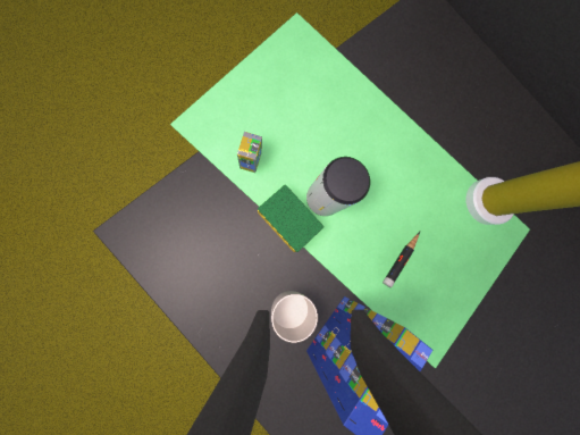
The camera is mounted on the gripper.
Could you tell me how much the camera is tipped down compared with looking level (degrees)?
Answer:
80°
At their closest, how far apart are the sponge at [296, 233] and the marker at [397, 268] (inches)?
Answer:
5.6 inches
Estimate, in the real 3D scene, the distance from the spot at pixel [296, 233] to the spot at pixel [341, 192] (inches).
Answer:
4.2 inches
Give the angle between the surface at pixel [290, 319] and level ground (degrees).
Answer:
0°
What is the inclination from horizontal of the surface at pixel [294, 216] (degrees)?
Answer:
0°
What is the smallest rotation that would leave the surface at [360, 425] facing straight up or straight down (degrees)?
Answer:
0°
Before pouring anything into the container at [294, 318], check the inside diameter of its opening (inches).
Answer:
2.5 inches
